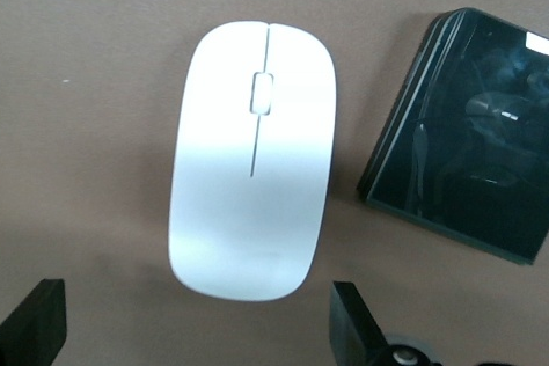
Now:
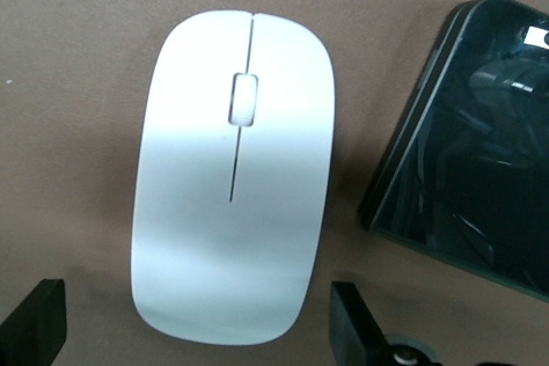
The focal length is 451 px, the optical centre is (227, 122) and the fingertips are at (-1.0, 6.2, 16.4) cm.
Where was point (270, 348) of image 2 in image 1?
[282, 303]
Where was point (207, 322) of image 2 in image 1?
[231, 285]
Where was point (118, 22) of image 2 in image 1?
[157, 31]
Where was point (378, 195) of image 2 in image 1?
[373, 173]
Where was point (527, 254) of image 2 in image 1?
[497, 220]
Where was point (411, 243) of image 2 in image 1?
[401, 213]
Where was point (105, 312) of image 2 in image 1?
[144, 287]
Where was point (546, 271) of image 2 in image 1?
[515, 233]
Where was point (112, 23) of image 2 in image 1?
[152, 32]
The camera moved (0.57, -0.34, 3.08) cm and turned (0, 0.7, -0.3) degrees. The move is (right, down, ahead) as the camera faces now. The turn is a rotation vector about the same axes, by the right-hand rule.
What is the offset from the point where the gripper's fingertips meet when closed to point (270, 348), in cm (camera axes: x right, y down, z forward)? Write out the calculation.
Match in image 1: (282, 303)
Lens distortion: small
Without the rotation = (282, 303) rotated by (0, -0.7, 0.3) degrees = (275, 303)
Parallax in y = 303 - 348 = -45 px
Pixels from centre = 303 - 122 = 181 px
Depth = (focal length · move down - pixels from centre · move ahead) / parallax = (451 · (-0.34) - 181 · 3.08) / (-45) = (-153.34 - 557.48) / (-45) = -710.82 / (-45) = 15.8 cm
Right of the camera = (x - centre x) · depth / focal length = (270 - 227) · 15.8 / 451 = 1.5 cm
Down from the camera = (y - centre y) · depth / focal length = (348 - 122) · 15.8 / 451 = 7.9 cm
From the fingertips = (right, down, depth) - fingertips = (1.5, 7.9, 15.8) - (-1.0, 6.2, 16.4) = (2.5, 1.7, -0.6) cm
Would closing now pinch that exact spot? maybe
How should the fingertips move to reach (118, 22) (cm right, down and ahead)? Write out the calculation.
Match in image 1: (157, 31)
Lens distortion: small
Without the rotation = (157, 31) rotated by (0, -0.7, 0.3) degrees = (152, 30)
Parallax in x = 152 - 118 = 34 px
Pixels from centre = 152 - 227 = -75 px
Depth = (focal length · move right - pixels from centre · move ahead) / parallax = (451 · 0.57 - (-75) · 3.08) / 34 = (257.07 - (-231)) / 34 = 488.07 / 34 = 14.4 cm
Right of the camera = (x - centre x) · depth / focal length = (118 - 227) · 14.4 / 451 = -3.5 cm
Down from the camera = (y - centre y) · depth / focal length = (22 - 122) · 14.4 / 451 = -3.2 cm
From the fingertips = (right, down, depth) - fingertips = (-3.5, -3.2, 14.4) - (-1.0, 6.2, 16.4) = (-2.5, -9.4, -2.0) cm
Would closing now pinch that exact spot? no
